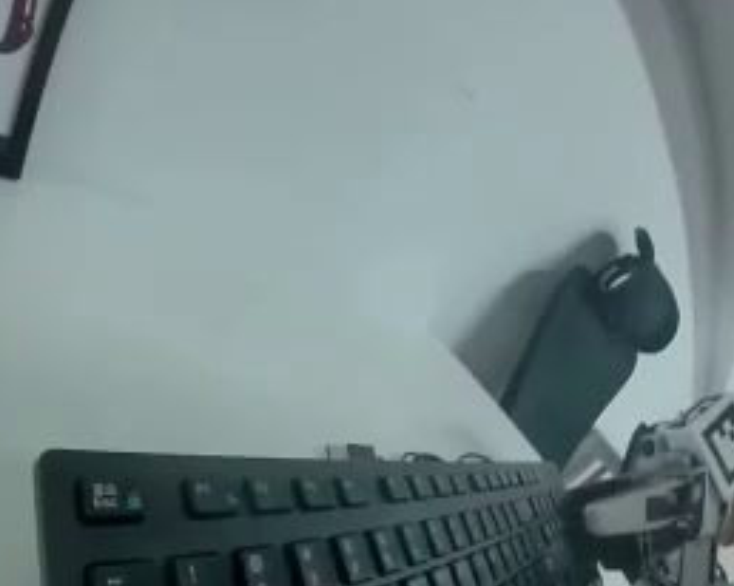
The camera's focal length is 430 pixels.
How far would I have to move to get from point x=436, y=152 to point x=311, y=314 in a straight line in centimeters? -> Point x=436, y=152 and point x=311, y=314 are 27.3 cm apart.
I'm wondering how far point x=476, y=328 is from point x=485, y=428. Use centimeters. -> A straight line from point x=485, y=428 to point x=476, y=328 would be 33.7 cm long.
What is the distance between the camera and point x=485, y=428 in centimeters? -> In camera coordinates, point x=485, y=428 has a depth of 51.7 cm.
